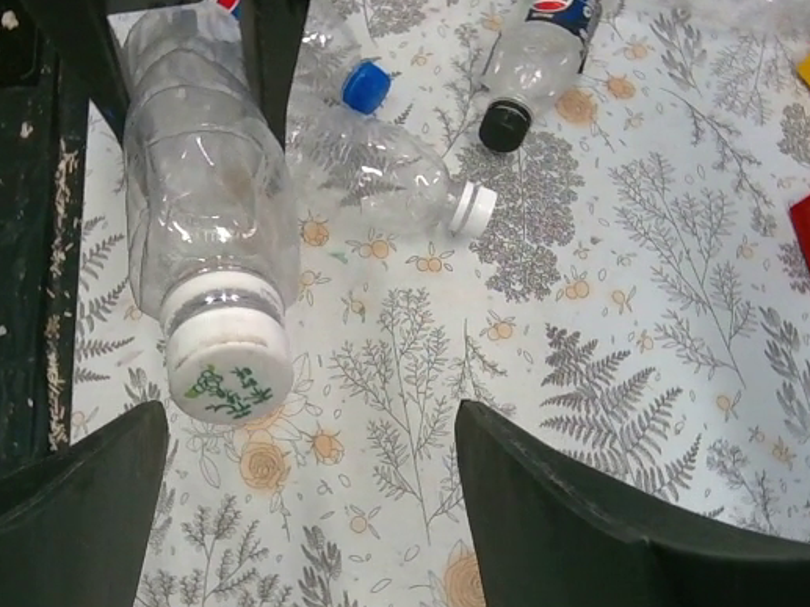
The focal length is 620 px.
<question>If you cropped inward from the right edge of this photo, which would be cut off first, the dark cap @ (x=506, y=121) or the blue cap @ (x=367, y=87)?</question>
<answer>the dark cap</answer>
<question>From the camera's view, to catch the blue cap @ (x=367, y=87) before it topples sideways into the dark cap @ (x=506, y=121), put the support on its right or left side?</question>
<answer>right</answer>
<question>If you index the photo as a matrix with rows counted from the top, does the white cap @ (x=475, y=210) sit in an earlier row than the blue cap @ (x=367, y=87)?</question>
<answer>no</answer>
